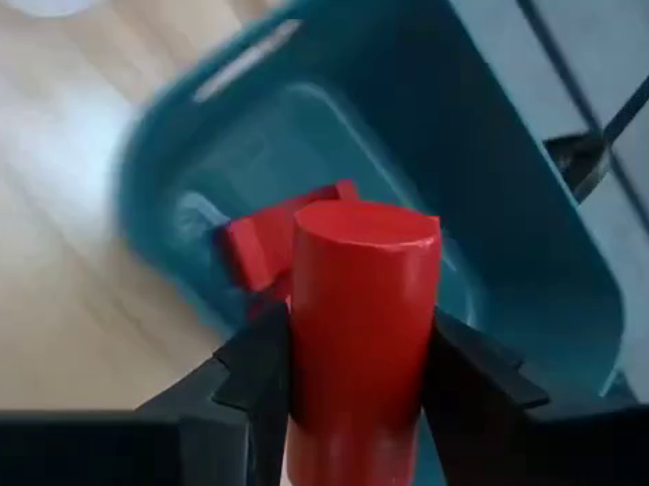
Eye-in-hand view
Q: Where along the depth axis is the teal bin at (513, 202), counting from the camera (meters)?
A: approx. 0.211 meters
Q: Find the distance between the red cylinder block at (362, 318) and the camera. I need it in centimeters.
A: approx. 7.8 centimeters
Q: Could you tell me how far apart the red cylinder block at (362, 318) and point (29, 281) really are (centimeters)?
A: approx. 15.4 centimeters
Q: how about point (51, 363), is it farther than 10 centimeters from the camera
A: yes
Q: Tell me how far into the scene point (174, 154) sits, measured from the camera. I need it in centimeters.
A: approx. 18.6 centimeters
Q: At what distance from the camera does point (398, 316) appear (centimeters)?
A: approx. 7.9 centimeters
